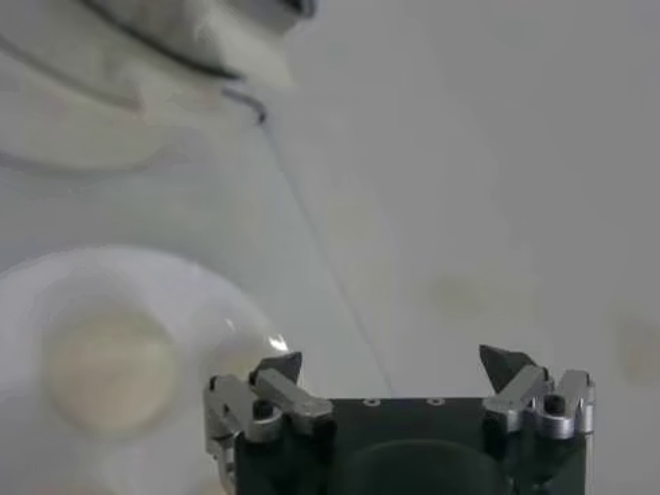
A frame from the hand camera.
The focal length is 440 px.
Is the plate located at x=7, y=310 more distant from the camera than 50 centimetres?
no
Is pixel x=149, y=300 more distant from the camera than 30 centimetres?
yes
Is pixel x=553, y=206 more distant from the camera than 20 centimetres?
yes
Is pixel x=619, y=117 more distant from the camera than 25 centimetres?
yes
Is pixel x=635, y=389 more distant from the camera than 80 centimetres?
no
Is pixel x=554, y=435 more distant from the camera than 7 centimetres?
yes
